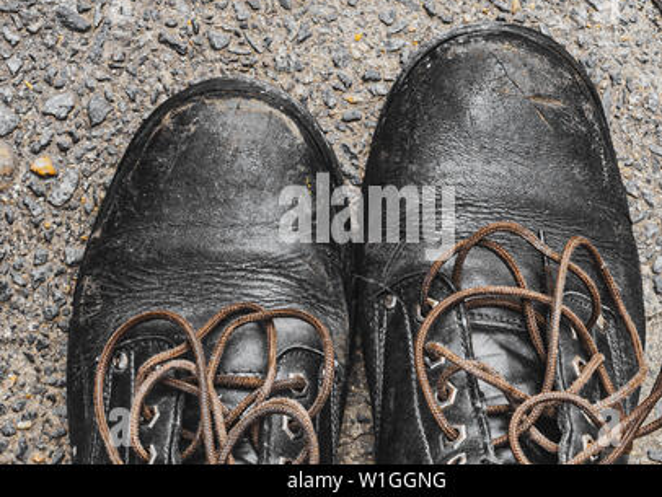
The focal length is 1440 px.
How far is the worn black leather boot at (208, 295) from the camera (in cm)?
53.8
